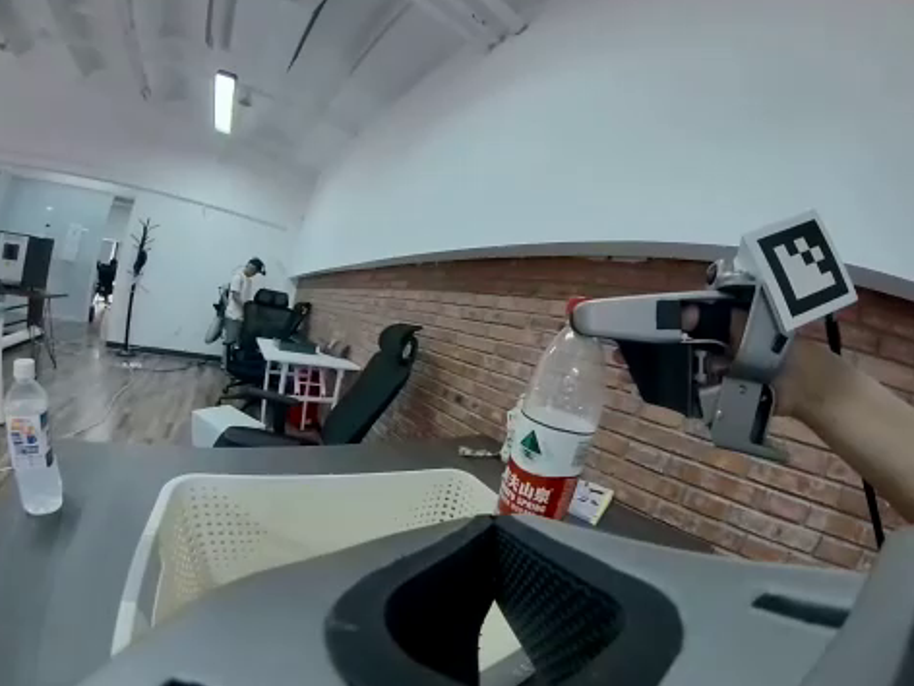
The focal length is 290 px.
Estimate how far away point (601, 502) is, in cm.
69.9
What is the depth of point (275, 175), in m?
3.33
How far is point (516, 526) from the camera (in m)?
0.10
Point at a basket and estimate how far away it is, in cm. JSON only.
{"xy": [258, 530], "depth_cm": 25.3}
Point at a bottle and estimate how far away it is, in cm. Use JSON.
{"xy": [564, 402], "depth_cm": 22.2}
